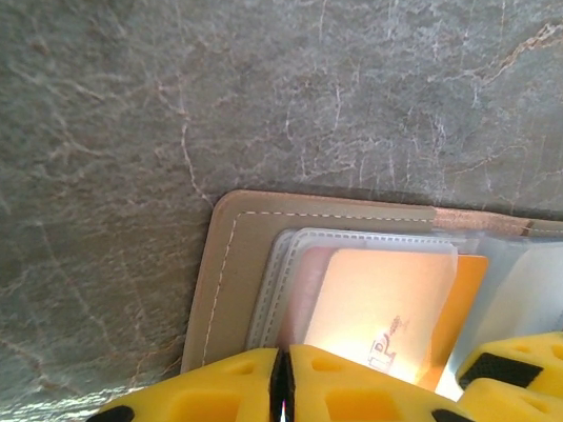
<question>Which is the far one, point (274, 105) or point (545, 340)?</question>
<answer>Point (545, 340)</answer>
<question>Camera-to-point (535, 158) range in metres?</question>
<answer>0.122m</answer>
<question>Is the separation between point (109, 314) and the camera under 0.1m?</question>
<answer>Yes</answer>
